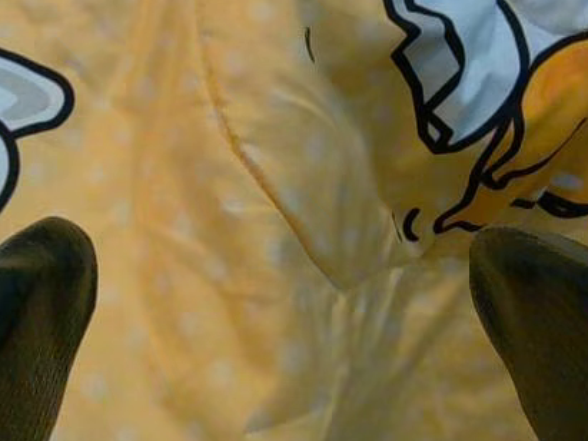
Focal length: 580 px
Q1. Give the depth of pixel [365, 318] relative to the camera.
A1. 0.335 m or so.

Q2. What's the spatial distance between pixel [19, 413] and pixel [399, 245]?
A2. 0.301 m or so.

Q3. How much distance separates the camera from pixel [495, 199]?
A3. 0.335 m from the camera.

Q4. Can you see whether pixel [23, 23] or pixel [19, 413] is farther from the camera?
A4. Pixel [23, 23] is more distant.

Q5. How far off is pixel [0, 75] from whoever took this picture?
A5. It's about 0.298 m away.

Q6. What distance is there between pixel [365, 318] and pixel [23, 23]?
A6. Looks like 0.257 m.

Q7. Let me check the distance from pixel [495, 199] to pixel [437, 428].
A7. Straight line: 0.143 m.

